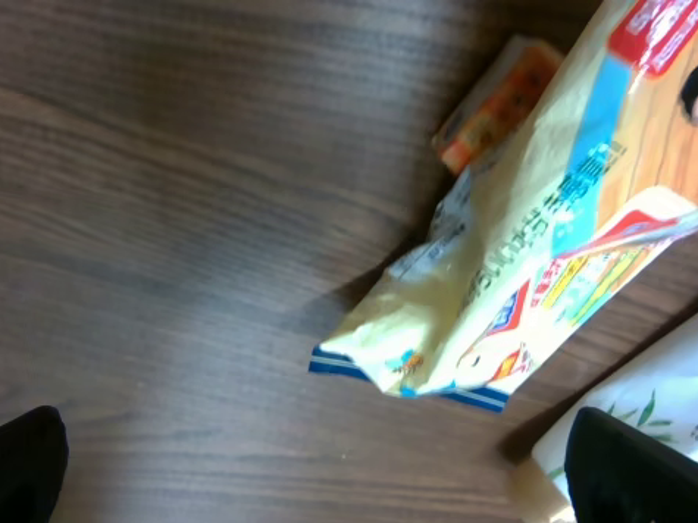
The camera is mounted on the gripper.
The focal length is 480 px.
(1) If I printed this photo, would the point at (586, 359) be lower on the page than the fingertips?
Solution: No.
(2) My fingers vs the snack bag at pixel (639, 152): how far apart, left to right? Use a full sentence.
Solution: With respect to the gripper tips, the lateral displacement of the snack bag at pixel (639, 152) is 0.090 metres to the right.
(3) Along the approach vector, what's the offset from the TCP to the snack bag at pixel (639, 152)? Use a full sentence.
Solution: The forward offset of the snack bag at pixel (639, 152) from the gripper's fingertips along the tool axis is 0.057 metres.
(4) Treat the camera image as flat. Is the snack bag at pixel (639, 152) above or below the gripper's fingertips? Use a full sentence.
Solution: The snack bag at pixel (639, 152) appears above the gripper's fingertips in the camera image.
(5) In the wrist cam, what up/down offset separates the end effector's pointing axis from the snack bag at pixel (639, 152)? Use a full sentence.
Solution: In the gripper frame, the vertical correction needed to align with the snack bag at pixel (639, 152) is 0.044 metres up.
